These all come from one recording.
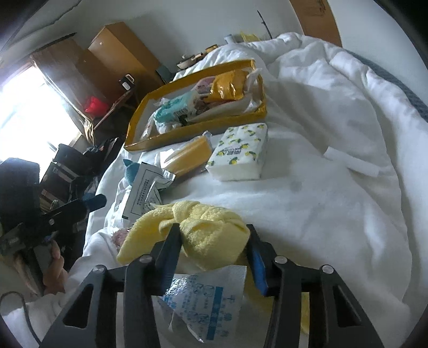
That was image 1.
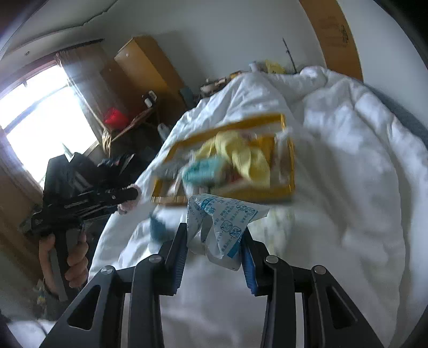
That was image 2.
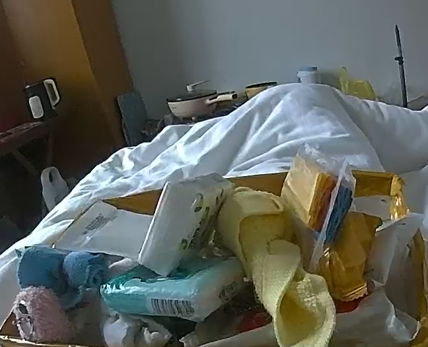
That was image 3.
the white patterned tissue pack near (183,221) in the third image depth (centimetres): 22
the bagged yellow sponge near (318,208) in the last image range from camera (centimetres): 21
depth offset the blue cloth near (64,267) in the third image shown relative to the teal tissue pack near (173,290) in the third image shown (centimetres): 6
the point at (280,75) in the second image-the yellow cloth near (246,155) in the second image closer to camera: yellow cloth near (246,155) in the second image
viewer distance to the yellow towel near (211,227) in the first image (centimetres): 10
